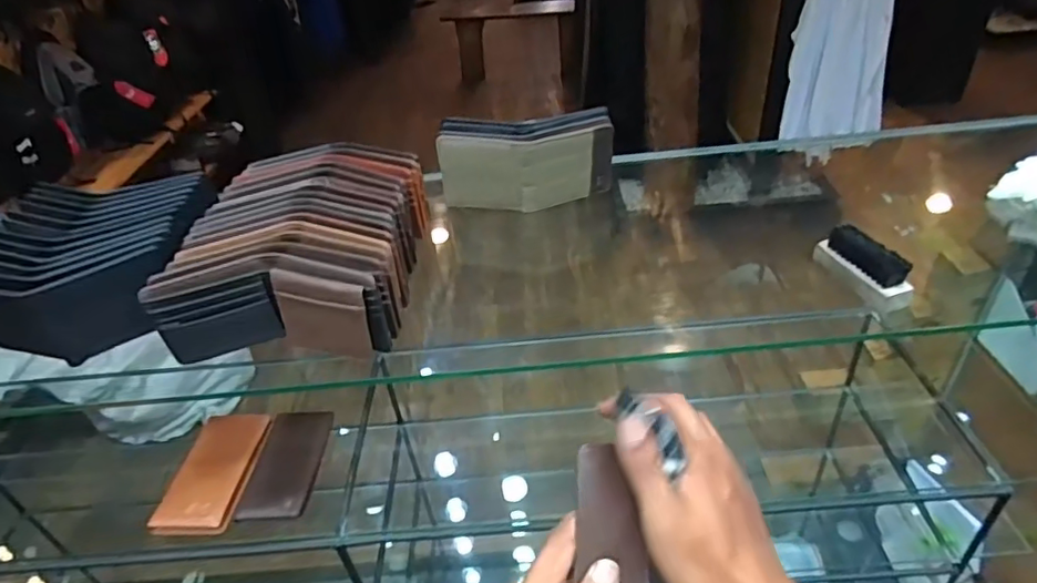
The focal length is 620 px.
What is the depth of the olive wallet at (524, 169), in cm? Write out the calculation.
Edge pixels: (441, 176), (611, 167)
True size ~ 20.8 cm
Apparent size = sqrt((611 - 441)**2 + (176 - 167)**2) = 170 px
Depth = focal length * true size / apparent size = 620 * 20.8 / 170 = 75.9 cm
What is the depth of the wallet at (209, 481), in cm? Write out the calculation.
Edge pixels: (251, 413), (181, 535)
True size ~ 18.9 cm
Apparent size = sqrt((251 - 181)**2 + (535 - 413)**2) = 141 px
Depth = focal length * true size / apparent size = 620 * 18.9 / 141 = 83.1 cm
